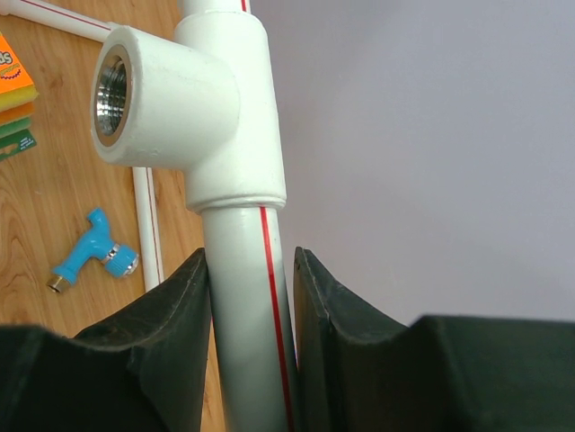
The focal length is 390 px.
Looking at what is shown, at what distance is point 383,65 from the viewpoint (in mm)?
500

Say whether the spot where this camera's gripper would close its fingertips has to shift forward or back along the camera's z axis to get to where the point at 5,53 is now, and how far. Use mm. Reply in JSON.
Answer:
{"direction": "forward", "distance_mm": 207}

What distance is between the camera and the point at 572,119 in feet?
1.333

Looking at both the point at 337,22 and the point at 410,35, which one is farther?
the point at 337,22

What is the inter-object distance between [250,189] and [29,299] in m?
0.401

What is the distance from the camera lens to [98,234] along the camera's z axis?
0.446m

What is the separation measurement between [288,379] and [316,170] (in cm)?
48.7

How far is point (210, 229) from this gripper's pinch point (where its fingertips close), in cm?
3.5

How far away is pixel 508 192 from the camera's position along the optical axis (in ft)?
1.471

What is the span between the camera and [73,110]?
468 millimetres

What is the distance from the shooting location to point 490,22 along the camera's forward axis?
0.430 metres

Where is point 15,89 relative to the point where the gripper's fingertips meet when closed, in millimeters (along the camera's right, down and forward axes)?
(-251, -143, 209)

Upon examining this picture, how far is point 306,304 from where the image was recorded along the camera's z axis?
0.336ft

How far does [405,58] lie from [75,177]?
1.423 feet

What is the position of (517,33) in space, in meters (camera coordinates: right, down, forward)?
(0.237, -0.189, 0.418)

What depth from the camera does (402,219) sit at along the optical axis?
1.713 feet

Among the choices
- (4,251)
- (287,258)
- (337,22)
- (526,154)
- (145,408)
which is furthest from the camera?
(287,258)

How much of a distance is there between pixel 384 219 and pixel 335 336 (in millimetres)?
481

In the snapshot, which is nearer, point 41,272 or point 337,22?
point 41,272

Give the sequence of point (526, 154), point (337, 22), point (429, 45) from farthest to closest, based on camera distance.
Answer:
1. point (337, 22)
2. point (429, 45)
3. point (526, 154)

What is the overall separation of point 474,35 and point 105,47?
1.474 feet

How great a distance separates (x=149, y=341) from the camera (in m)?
0.065

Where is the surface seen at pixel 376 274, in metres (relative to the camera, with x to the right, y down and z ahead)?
(0.124, 0.082, 0.557)

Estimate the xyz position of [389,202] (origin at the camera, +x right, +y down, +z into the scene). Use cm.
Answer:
(13.4, -1.7, 52.8)

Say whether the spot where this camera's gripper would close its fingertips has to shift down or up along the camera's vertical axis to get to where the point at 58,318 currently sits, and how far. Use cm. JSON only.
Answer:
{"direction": "down", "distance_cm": 9.9}

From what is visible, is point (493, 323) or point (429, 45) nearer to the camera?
point (493, 323)

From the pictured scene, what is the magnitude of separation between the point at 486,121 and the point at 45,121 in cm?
51.3
